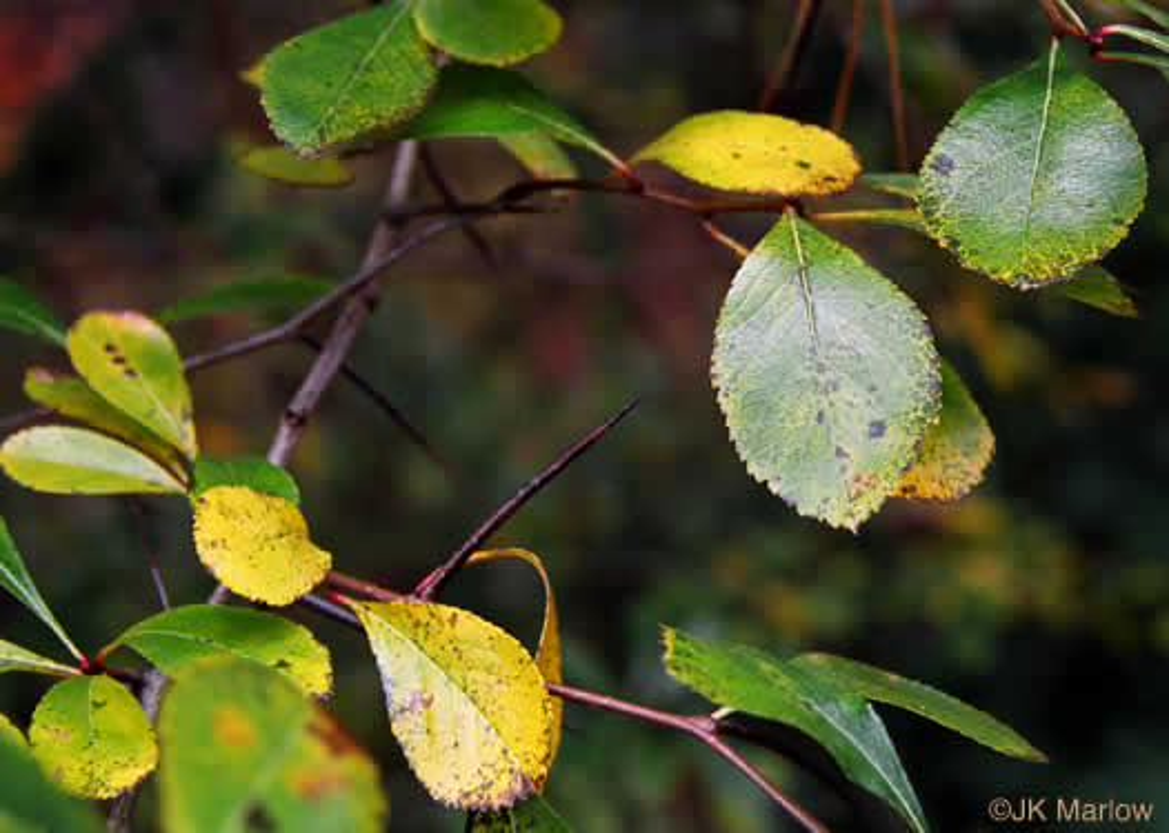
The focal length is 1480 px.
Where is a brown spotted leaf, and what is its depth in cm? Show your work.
Pixel: (461, 703)
Endpoints: (394, 603), (525, 796)
Apparent size = sqrt((525 - 394)**2 + (796 - 603)**2) = 233 px
Actual size ~ 3.3 cm
Distance from the camera = focal length * actual size / apparent size = 1480 * 3.3 / 233 = 21.0 cm
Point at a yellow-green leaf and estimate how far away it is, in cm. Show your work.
Pixel: (756, 154)
Endpoints: (643, 149), (858, 165)
Apparent size = sqrt((858 - 643)**2 + (165 - 149)**2) = 216 px
Actual size ~ 3.5 cm
Distance from the camera = focal length * actual size / apparent size = 1480 * 3.5 / 216 = 24.0 cm
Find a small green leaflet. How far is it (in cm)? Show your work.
Pixel: (823, 374)
Endpoints: (785, 216), (858, 525)
Apparent size = sqrt((858 - 785)**2 + (525 - 216)**2) = 318 px
Actual size ~ 4.8 cm
Distance from the camera = focal length * actual size / apparent size = 1480 * 4.8 / 318 = 22.3 cm
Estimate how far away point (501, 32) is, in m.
0.254
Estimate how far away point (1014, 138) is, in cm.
22.7
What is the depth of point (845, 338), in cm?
22.5
